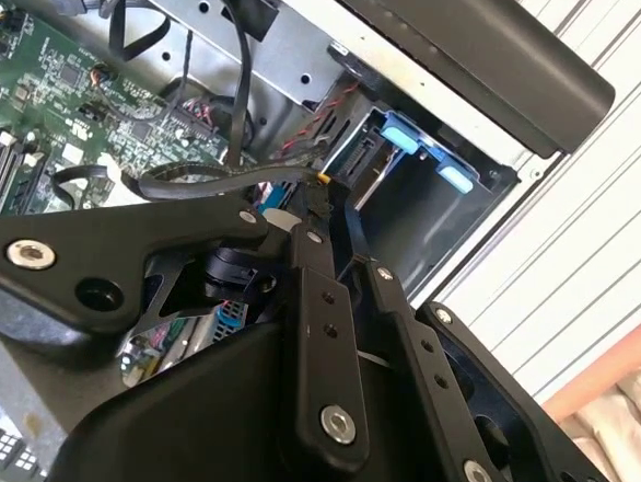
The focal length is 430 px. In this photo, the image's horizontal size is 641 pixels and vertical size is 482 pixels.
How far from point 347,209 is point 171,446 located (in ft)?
0.36

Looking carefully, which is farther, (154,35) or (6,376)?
(154,35)

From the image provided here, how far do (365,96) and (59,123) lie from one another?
0.24 metres

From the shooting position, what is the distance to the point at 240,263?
0.352 feet

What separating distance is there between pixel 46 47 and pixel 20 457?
0.32 m

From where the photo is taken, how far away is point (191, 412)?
0.206ft

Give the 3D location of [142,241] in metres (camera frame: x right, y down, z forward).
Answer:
(-0.034, 0.000, 0.083)

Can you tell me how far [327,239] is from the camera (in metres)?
0.13

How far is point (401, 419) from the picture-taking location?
81 mm

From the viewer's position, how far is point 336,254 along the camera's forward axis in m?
0.14

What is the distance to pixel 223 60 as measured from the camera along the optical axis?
304 mm

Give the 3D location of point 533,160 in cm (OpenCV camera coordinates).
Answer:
(8.6, -3.2, 17.5)

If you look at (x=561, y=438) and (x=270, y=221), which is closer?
(x=561, y=438)

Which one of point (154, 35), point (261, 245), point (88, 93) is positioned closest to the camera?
point (261, 245)

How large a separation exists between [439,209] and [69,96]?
26.7 centimetres

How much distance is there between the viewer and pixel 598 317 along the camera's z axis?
421 mm

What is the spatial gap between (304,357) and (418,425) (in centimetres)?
2.4

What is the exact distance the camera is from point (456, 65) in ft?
0.52

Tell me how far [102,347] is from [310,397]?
3.3cm

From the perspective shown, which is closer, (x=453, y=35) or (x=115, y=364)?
(x=115, y=364)

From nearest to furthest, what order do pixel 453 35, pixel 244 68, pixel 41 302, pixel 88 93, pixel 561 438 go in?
pixel 41 302, pixel 561 438, pixel 453 35, pixel 244 68, pixel 88 93

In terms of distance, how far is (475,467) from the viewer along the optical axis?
0.226 ft

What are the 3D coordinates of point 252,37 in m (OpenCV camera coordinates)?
(-0.035, -0.103, 0.217)
